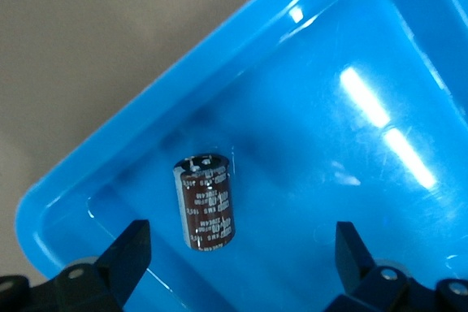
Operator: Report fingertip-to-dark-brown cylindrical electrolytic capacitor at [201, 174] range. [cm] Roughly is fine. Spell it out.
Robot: four centimetres
